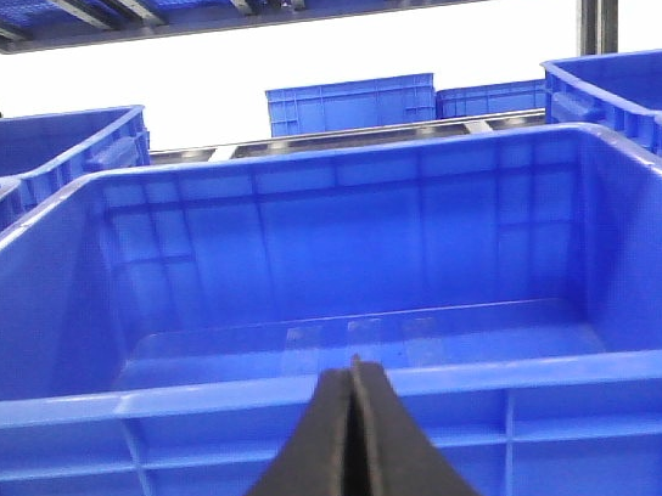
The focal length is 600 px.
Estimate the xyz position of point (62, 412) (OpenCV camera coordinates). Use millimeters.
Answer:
(-97, 59, 220)

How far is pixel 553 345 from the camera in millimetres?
487

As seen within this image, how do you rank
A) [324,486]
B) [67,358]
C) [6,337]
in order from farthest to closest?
[67,358] → [6,337] → [324,486]

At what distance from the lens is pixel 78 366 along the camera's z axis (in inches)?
17.86

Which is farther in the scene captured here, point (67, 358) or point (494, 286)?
point (494, 286)

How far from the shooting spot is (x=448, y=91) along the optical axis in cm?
190.2

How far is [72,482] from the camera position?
0.233 meters

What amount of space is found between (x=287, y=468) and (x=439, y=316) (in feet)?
1.564

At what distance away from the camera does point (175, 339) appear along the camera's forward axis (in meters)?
0.557

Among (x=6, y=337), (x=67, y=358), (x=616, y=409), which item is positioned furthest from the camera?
(x=67, y=358)

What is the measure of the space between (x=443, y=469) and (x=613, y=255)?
41.8 cm

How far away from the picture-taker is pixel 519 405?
21.4cm

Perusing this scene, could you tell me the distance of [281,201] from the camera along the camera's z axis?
1.682 feet

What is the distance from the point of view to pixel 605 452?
0.727 ft

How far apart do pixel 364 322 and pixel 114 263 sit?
227 millimetres

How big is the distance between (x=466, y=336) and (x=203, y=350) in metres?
0.231

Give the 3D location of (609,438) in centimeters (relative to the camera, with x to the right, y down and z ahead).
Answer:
(10.2, 7.0, 22.0)

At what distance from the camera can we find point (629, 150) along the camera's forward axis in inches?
16.44

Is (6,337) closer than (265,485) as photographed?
No

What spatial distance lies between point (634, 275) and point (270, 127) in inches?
50.73

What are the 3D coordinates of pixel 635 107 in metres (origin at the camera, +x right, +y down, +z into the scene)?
(0.271, -0.125, 0.534)

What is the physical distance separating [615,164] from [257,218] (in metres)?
0.285

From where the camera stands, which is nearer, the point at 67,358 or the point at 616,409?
the point at 616,409
